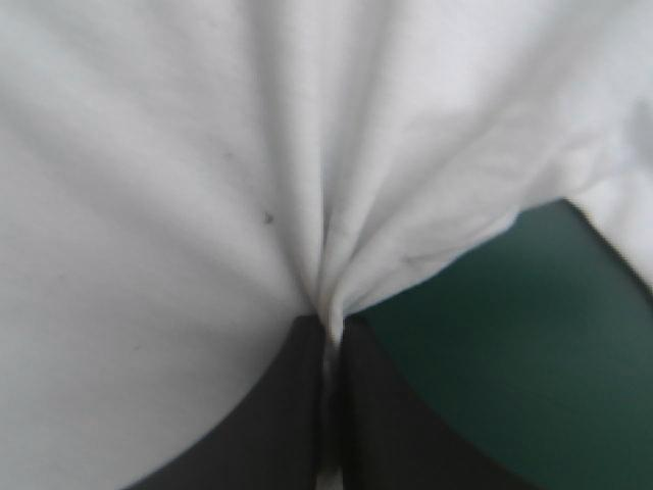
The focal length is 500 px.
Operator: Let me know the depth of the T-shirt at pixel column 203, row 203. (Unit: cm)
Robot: 12.3cm
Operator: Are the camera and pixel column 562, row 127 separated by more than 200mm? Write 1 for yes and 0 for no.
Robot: 0
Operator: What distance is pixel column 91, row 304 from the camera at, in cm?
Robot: 13.2cm
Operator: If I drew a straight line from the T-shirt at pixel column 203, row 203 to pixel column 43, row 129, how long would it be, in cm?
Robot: 4.3cm
